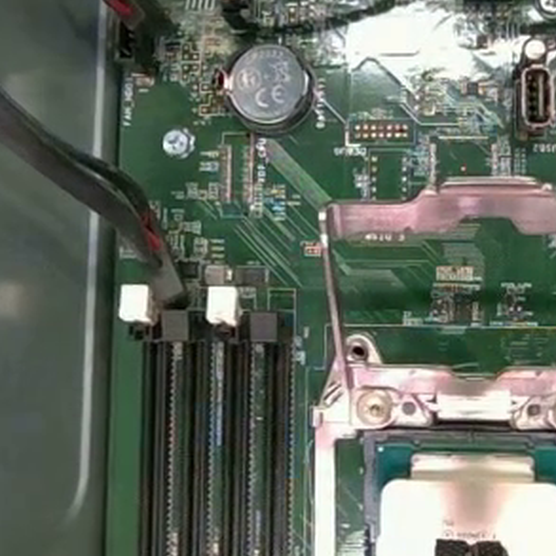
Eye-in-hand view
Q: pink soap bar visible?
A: no
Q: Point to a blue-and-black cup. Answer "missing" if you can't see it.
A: missing
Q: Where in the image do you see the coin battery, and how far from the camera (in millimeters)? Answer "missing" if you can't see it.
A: (268, 86), 182 mm
